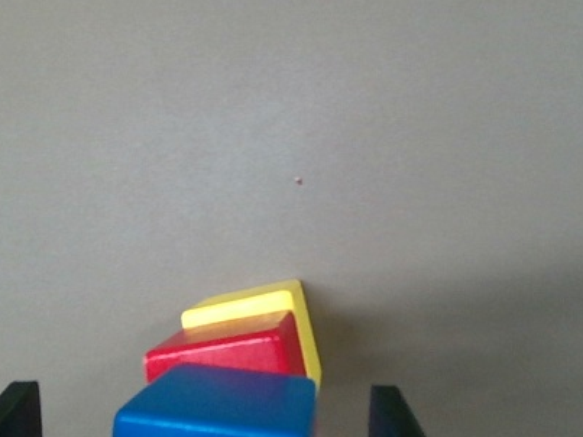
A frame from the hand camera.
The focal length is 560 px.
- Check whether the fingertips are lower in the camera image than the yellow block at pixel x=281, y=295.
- yes
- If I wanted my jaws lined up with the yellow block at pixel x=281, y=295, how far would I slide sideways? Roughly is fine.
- right 3 cm
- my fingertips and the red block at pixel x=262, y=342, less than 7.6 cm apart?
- yes
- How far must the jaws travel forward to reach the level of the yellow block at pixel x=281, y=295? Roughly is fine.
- around 9 cm
